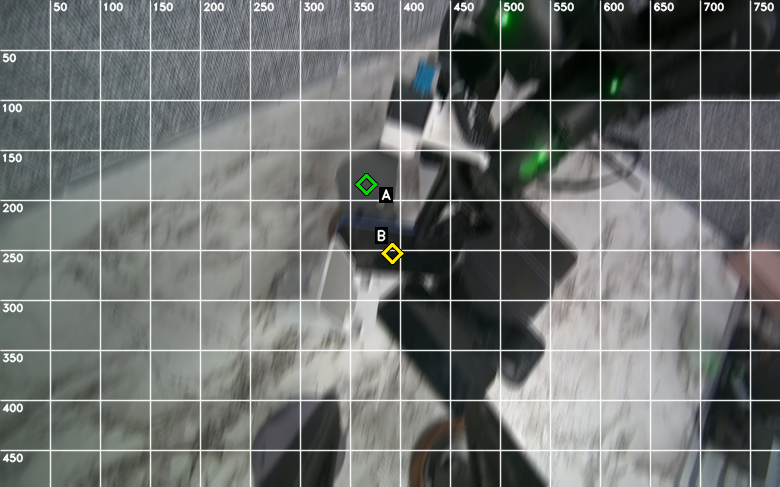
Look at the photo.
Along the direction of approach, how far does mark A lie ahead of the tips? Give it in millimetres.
Mark A: 206 millimetres.
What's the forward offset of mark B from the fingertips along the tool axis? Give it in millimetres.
211 millimetres in the pointing direction.
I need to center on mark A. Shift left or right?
Pretty sure it's left.
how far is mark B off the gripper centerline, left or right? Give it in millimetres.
Best guess: 7 millimetres left.
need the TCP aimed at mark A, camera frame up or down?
It's up.
